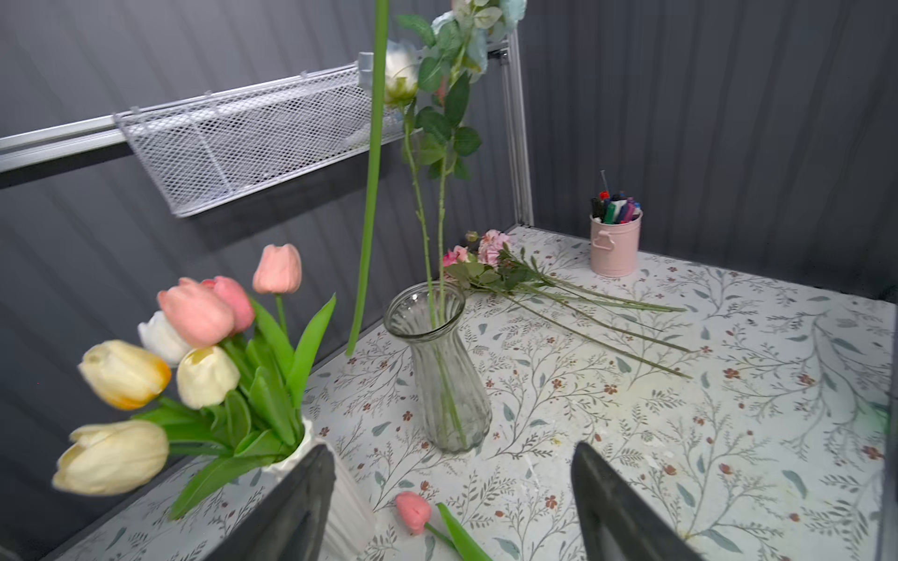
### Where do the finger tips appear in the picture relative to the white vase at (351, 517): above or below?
Above.

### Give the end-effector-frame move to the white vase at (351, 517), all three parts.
Left by 0.107 m, down by 0.284 m and forward by 0.135 m.

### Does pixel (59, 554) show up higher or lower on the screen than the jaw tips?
Lower.

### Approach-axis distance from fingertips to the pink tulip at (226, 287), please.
Around 0.143 m.

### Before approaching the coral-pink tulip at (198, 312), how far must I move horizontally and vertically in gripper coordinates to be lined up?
Left by 0.172 m and down by 0.027 m.

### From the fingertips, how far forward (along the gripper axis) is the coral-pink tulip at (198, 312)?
Around 0.120 m.

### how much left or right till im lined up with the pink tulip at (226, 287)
Left by 0.165 m.

